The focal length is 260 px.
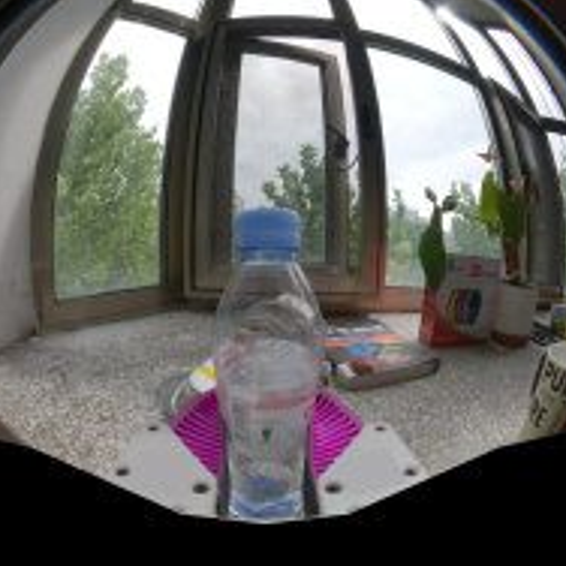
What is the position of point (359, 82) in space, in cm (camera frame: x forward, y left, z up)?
(64.0, -26.4, 65.0)

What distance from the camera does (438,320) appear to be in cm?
50.0

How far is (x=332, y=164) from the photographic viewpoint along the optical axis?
826 mm

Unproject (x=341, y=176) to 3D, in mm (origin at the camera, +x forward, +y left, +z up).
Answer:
(824, -202, 359)

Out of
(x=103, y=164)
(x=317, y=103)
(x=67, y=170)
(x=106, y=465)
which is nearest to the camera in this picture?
(x=106, y=465)

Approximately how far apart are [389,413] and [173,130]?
0.936 meters

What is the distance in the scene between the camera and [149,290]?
2.422 feet

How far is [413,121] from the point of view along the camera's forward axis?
29.74 inches

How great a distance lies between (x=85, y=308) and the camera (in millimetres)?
574

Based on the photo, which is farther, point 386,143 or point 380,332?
point 386,143

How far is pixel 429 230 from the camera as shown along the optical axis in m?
0.464

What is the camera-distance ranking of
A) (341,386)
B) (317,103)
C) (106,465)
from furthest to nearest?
(317,103)
(341,386)
(106,465)

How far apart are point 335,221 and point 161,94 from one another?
75.6 cm

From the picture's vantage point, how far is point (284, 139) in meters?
0.783

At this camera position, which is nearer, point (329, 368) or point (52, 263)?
point (329, 368)

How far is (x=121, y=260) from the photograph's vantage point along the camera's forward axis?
676mm

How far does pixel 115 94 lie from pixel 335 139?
758mm

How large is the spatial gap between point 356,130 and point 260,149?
1.047 feet

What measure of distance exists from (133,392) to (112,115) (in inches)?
29.76

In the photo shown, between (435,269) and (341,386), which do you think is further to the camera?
(435,269)

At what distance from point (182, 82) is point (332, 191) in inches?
26.54

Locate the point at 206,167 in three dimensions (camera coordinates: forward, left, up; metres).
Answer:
(0.703, 0.222, 0.344)

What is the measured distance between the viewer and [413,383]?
364mm
